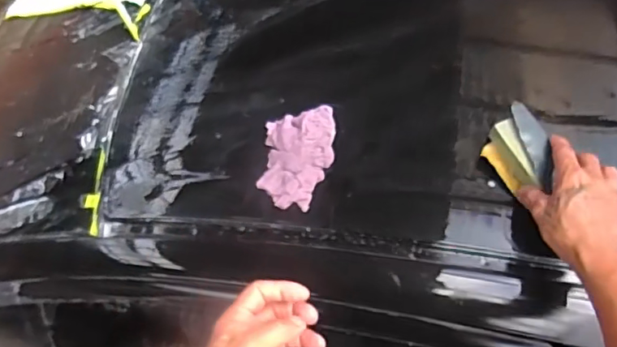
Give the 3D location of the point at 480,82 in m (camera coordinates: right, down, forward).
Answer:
(0.651, -0.347, 1.965)

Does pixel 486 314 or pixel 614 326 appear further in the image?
pixel 486 314

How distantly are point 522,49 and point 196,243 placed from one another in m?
1.605

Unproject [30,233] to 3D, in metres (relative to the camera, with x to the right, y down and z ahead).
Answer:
(-0.407, 0.087, 0.749)

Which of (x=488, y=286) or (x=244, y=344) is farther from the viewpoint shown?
(x=488, y=286)

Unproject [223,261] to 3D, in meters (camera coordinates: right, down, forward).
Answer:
(-0.111, 0.114, 0.672)

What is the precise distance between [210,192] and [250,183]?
0.191 feet

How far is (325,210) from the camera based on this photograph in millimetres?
651

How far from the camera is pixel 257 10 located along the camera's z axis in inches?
32.83

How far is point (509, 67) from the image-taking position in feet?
6.259

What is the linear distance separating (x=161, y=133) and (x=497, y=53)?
5.068ft

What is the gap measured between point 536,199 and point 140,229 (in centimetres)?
49.8

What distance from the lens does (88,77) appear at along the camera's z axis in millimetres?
862

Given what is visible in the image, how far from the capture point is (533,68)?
6.144 feet

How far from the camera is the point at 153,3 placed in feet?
2.979

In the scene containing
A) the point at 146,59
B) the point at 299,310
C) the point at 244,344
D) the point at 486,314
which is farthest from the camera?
the point at 146,59

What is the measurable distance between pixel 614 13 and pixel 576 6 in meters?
0.120

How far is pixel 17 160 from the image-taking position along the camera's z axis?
32.60 inches

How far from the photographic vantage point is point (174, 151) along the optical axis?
2.373 feet

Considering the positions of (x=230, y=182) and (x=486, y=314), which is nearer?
(x=486, y=314)

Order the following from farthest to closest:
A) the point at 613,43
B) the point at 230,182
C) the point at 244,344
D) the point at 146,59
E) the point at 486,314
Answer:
the point at 613,43
the point at 146,59
the point at 230,182
the point at 486,314
the point at 244,344

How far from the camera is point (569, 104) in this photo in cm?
182.0

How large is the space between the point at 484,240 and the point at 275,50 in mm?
407
